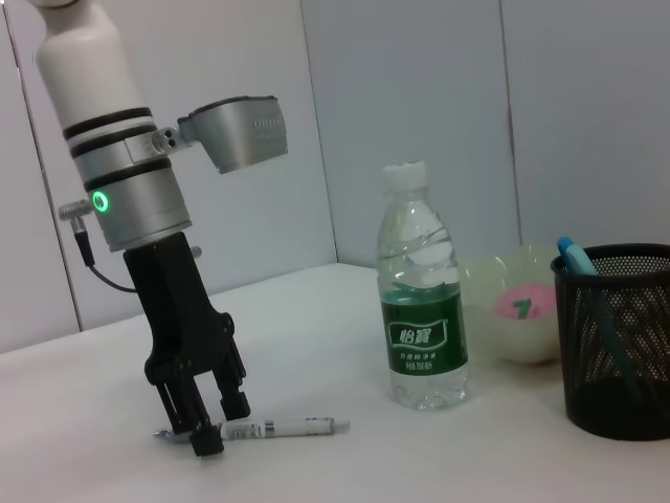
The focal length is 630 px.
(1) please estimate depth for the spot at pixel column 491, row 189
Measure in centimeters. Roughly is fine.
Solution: 72 centimeters.
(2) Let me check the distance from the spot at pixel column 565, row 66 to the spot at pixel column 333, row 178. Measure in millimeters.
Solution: It comes to 454 millimeters.
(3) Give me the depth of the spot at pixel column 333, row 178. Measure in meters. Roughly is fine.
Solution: Its depth is about 0.99 meters.
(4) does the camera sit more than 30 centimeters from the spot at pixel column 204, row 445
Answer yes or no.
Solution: Yes
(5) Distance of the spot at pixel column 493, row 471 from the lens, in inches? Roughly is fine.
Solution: Looks like 15 inches.
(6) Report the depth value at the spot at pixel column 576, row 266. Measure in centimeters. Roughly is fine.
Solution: Its depth is about 38 centimeters.
